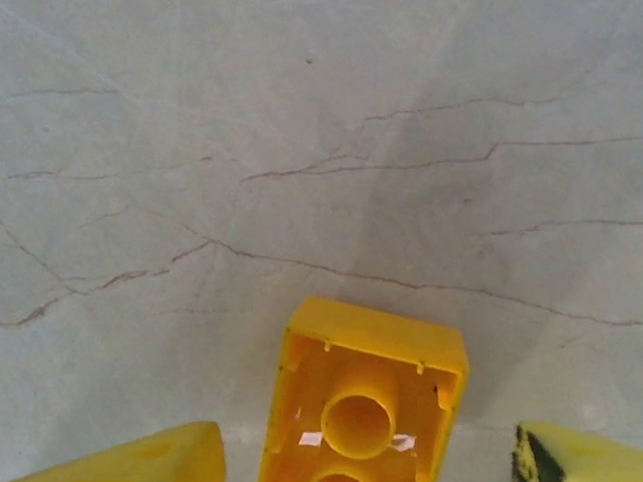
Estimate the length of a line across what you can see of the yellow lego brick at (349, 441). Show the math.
Actual size ≈ 3.1 cm
Edges: (268, 426), (441, 458)
Apparent size = sqrt((441 - 268)^2 + (458 - 426)^2) = 176 px
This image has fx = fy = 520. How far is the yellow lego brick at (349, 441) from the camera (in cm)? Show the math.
Depth = focal length * actual size / apparent size = 520 * 3.1 / 176 = 9.2 cm
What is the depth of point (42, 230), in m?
0.114
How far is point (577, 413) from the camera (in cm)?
10.9
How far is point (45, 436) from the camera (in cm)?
12.5
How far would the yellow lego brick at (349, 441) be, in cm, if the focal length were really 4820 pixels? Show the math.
Depth = focal length * actual size / apparent size = 4820 * 3.1 / 176 = 84.9 cm
